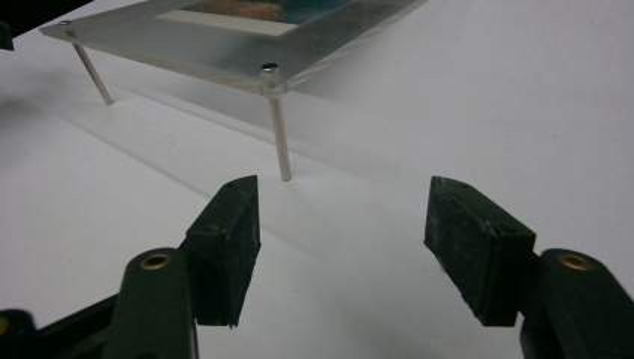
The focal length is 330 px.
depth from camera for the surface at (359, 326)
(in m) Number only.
0.136
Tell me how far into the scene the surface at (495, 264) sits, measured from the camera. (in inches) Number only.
2.7
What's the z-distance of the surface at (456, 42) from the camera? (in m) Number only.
0.263
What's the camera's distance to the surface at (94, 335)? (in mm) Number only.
62
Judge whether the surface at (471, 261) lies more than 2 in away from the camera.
yes
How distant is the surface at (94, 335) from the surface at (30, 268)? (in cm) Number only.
17.7
